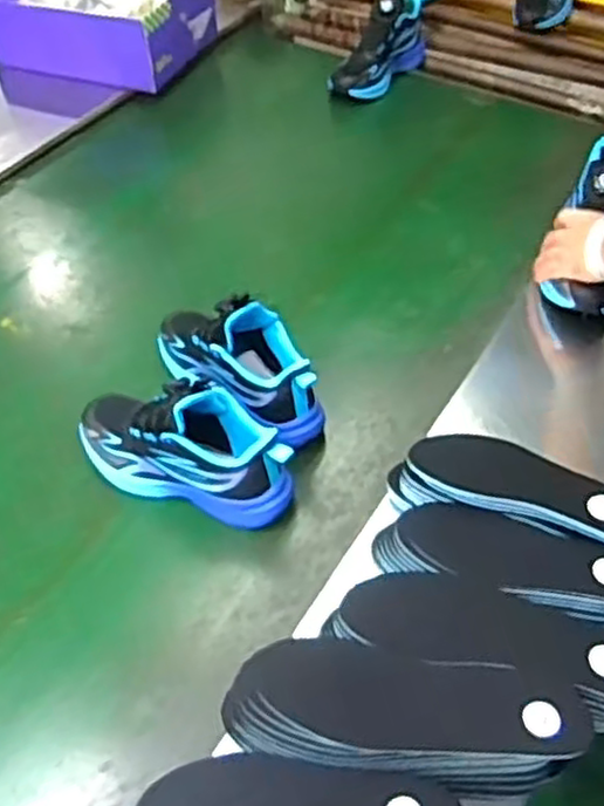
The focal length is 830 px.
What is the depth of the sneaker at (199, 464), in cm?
85.0
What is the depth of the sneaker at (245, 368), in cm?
92.7
